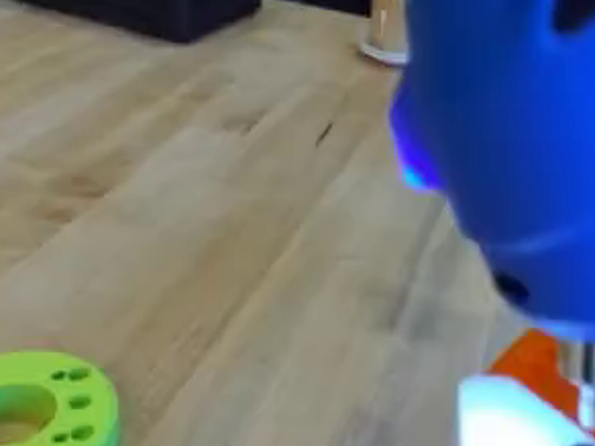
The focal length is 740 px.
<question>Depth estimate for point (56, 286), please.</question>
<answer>18.2 inches</answer>
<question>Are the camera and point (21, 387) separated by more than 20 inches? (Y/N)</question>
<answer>N</answer>
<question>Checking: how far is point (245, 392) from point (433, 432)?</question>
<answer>3.9 inches</answer>
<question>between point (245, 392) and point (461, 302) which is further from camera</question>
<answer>point (461, 302)</answer>
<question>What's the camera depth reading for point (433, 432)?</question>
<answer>14.4 inches</answer>
